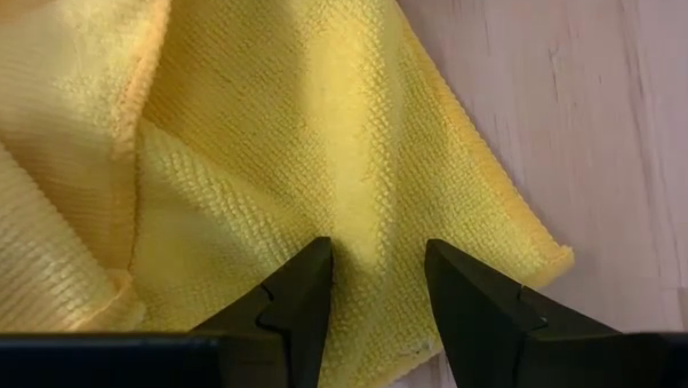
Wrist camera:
- If I'm looking through this camera, how far away is pixel x=334, y=143? Roughly is fine.
- roughly 0.10 metres
- Which is farther out, pixel x=52, y=210 or pixel x=528, y=121?
- pixel x=528, y=121
- Camera distance of pixel x=262, y=166? Roughly is fine.
- roughly 0.10 metres
- How far is pixel x=76, y=55 from me, looking through this camera? Roughly is fine.
- roughly 0.10 metres
- What is the distance between the camera and pixel x=82, y=96? Roughly is fine.
- roughly 0.10 metres
- Estimate the camera's range to pixel x=177, y=177. Roughly is fine.
- roughly 0.10 metres
